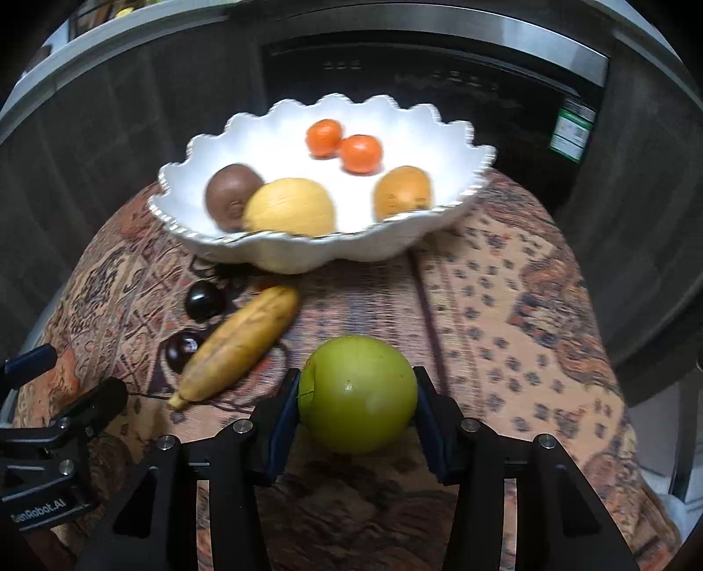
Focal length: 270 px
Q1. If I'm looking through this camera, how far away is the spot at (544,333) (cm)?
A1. 15.0 centimetres or so.

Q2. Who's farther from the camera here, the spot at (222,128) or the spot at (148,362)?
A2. the spot at (222,128)

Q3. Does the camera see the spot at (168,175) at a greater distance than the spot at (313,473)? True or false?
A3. True.

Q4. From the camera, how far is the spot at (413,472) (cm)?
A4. The depth is 11.1 centimetres.

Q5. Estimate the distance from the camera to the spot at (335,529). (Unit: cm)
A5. It's 9.5 centimetres away.

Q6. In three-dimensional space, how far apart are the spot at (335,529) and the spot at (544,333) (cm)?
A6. It's about 17.1 centimetres.

